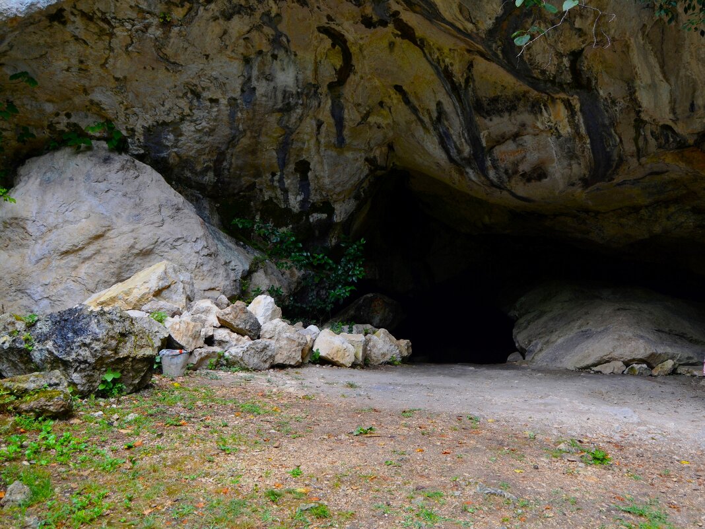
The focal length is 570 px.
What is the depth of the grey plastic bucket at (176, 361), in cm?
551.2
